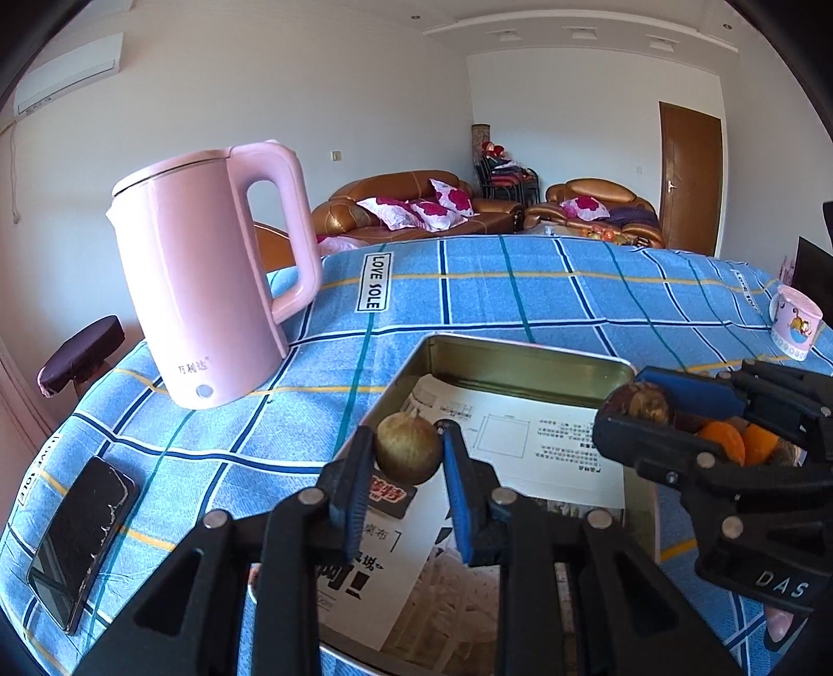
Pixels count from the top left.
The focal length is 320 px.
Please check if the small brown fruit at (x=409, y=446)'s width goes beyond 5.3 centimeters.
nope
If I'm looking through this camera, how far away is the pink kettle in cm? Answer in a sentence.
I'd say 22.1 centimeters.
Measure how far the small brown fruit at (x=409, y=446) and the pink kettle at (x=209, y=315) are from each other. Measure in cm. Tell me briefly.
Around 20.7 centimeters.
